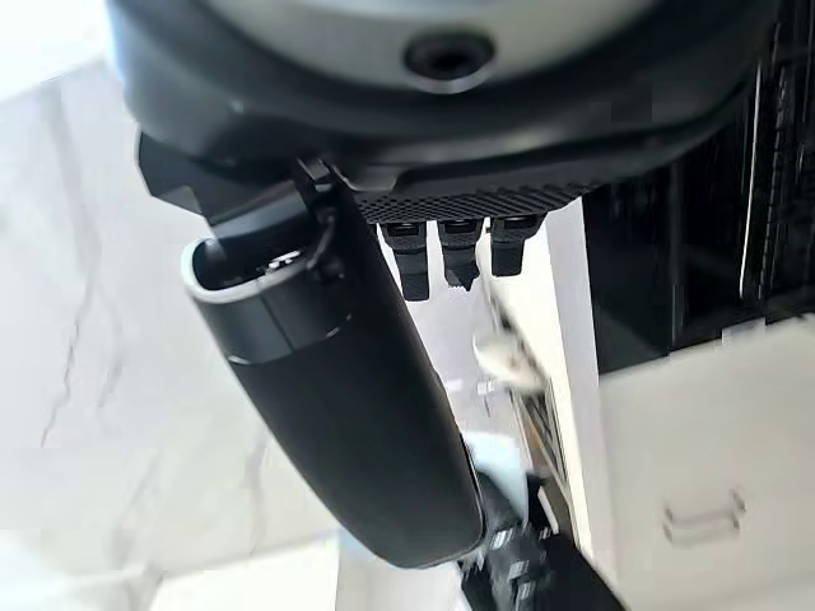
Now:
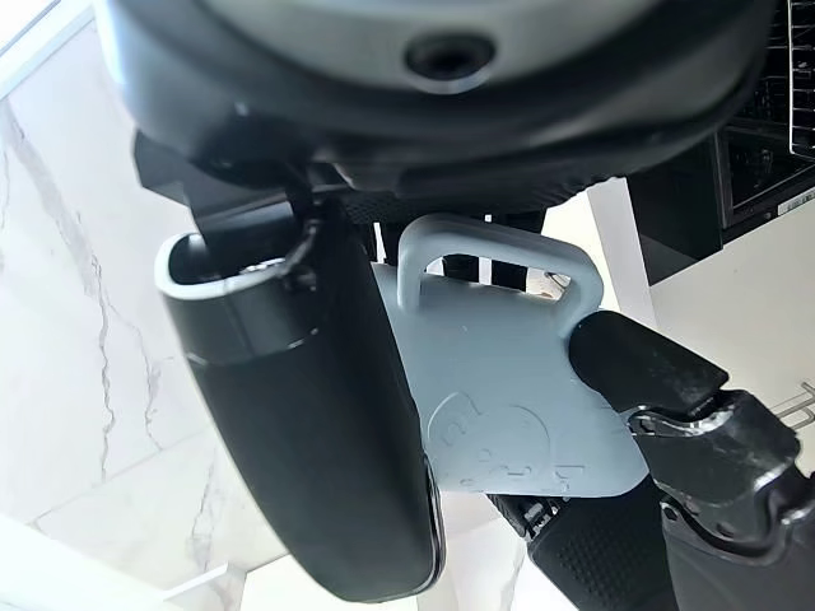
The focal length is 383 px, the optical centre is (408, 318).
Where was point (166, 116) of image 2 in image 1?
on the gripper
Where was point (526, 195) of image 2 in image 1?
on the gripper
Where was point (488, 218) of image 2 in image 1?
on the gripper
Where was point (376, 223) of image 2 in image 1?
on the gripper
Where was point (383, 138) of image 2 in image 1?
on the gripper
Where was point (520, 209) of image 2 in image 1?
on the gripper
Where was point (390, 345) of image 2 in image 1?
on the gripper
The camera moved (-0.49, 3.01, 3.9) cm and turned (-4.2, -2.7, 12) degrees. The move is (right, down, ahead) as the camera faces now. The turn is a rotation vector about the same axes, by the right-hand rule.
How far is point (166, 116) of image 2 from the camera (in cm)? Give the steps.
In image 1: it moves with the camera, so can't triangulate
Depth ≈ 4.8 cm
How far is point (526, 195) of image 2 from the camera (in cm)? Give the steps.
In image 1: it moves with the camera, so can't triangulate
Depth ≈ 7.0 cm
